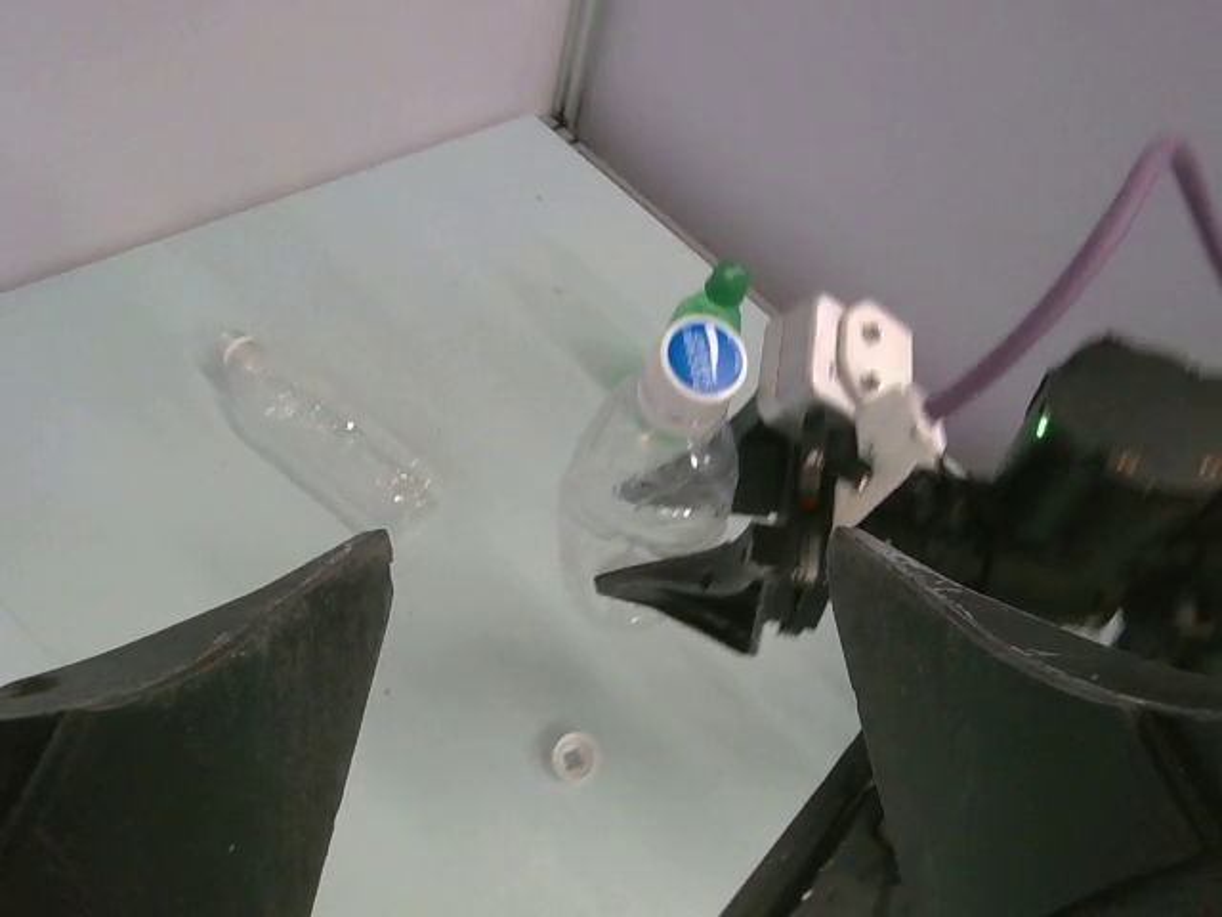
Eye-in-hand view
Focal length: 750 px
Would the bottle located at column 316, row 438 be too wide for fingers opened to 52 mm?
yes
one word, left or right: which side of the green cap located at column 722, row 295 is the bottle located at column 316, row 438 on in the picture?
left
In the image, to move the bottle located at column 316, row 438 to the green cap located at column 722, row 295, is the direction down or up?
up
